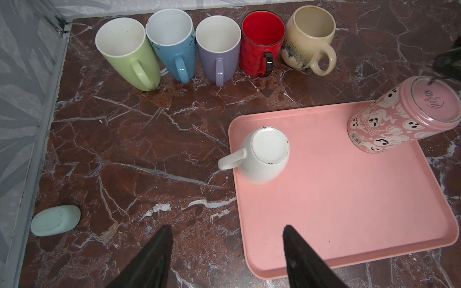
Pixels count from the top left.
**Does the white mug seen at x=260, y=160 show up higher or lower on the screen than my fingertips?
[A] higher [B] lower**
[A]

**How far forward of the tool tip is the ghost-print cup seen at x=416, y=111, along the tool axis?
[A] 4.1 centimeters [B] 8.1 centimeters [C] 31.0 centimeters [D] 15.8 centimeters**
[D]

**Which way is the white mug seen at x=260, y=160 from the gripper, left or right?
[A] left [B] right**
[B]

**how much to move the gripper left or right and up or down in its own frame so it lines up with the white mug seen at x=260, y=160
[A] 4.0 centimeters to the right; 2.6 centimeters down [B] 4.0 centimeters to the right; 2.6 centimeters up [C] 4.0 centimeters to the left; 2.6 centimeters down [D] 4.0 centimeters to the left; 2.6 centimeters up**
[A]

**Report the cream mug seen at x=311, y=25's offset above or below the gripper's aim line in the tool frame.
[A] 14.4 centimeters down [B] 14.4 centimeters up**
[B]

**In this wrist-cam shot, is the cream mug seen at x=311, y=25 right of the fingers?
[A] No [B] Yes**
[B]

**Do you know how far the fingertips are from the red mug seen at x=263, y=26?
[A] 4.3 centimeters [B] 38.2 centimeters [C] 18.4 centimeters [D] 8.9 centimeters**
[B]

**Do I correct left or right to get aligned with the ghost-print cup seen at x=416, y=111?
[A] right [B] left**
[A]

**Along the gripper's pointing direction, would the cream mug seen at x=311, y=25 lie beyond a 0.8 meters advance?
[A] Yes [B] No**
[B]

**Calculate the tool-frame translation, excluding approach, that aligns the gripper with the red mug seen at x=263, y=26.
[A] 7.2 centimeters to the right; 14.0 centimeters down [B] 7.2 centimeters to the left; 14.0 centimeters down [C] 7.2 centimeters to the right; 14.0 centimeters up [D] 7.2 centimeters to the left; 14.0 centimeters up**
[C]

